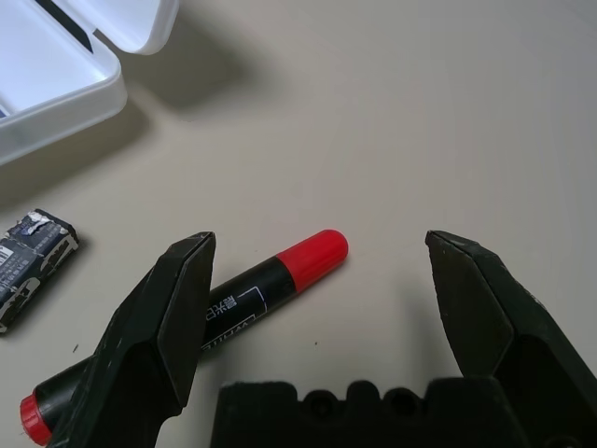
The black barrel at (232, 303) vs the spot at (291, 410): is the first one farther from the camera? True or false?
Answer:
true
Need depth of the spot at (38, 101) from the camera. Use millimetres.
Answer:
around 166 mm
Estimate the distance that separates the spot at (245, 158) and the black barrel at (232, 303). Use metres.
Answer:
around 0.078 m
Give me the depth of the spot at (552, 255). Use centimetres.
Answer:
around 19.2 cm
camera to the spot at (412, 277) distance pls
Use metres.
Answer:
around 0.171 m
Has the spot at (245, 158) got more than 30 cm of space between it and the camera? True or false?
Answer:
false
